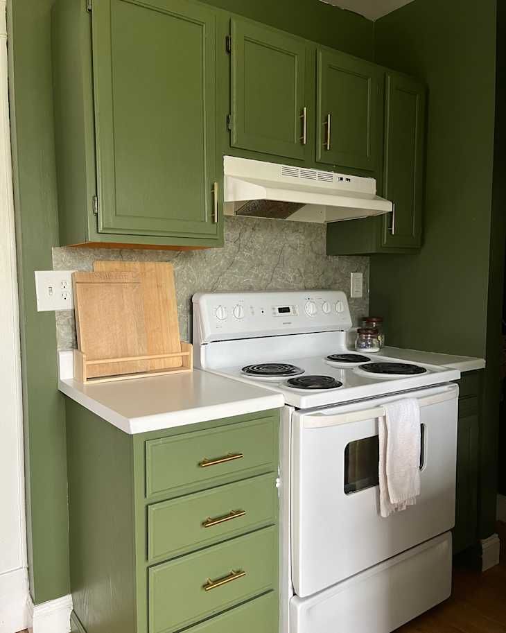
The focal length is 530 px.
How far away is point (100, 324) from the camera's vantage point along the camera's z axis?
6.33ft

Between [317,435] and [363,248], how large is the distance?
1.11m

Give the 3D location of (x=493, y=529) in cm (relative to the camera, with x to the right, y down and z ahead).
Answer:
(112, 99, 248)

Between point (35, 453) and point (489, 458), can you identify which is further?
point (489, 458)

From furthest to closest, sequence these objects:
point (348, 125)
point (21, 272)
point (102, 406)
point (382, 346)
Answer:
point (382, 346) > point (348, 125) > point (21, 272) > point (102, 406)

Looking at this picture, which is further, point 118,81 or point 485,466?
point 485,466

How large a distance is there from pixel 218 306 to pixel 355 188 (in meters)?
0.77

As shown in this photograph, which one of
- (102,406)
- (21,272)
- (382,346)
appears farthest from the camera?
(382,346)

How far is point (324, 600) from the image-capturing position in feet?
5.72

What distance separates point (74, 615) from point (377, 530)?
1171 mm

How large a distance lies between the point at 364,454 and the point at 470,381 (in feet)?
2.49

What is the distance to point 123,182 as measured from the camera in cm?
170

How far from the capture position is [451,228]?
244 cm

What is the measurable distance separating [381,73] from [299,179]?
2.25 feet

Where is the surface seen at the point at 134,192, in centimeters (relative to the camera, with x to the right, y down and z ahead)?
(-39, -40, 173)

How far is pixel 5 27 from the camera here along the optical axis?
1.83 meters

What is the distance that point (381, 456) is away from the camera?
1.80 meters

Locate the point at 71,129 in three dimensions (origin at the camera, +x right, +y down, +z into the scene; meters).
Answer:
(-0.59, -0.61, 1.73)

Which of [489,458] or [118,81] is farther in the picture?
[489,458]

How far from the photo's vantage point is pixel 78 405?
1.81 metres

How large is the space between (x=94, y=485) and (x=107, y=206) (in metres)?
0.90

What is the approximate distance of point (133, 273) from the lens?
2.02 meters

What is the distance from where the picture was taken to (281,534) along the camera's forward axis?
67.7 inches
